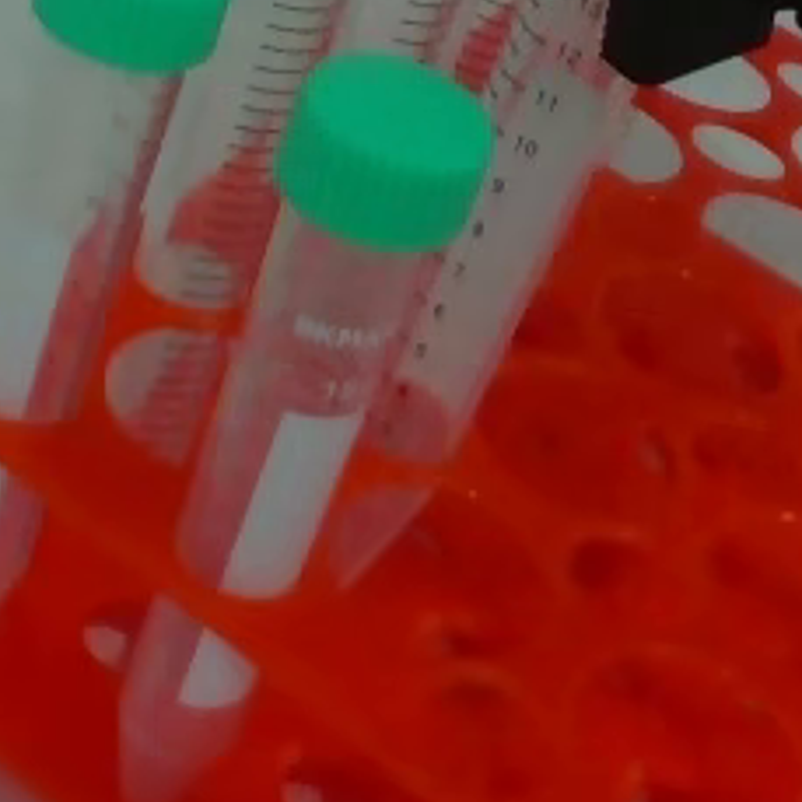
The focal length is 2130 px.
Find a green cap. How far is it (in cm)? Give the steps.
Position in the image: (383, 155)
Opposite edges: (295, 119), (478, 188)
Apparent size = sqrt((478 - 295)**2 + (188 - 119)**2) = 196 px
True size ~ 1.9 cm
Depth = focal length * true size / apparent size = 2130 * 1.9 / 196 = 20.6 cm
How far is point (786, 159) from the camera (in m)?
0.36
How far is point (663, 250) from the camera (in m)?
0.33
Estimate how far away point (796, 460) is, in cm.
29.2
